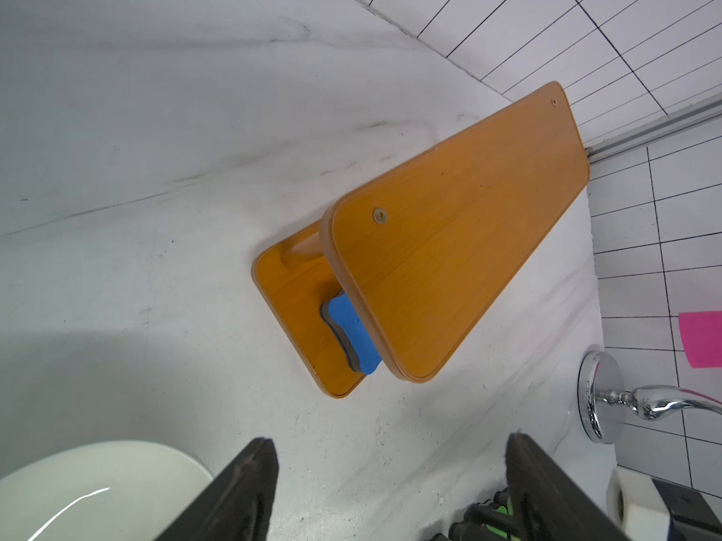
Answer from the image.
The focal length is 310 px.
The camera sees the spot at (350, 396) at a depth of 29.2 cm.
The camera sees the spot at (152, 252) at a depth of 22.7 cm.
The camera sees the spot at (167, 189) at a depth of 23.6 cm.
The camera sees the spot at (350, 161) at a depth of 32.3 cm.
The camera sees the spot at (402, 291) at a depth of 15.5 cm.
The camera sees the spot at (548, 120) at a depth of 26.1 cm.
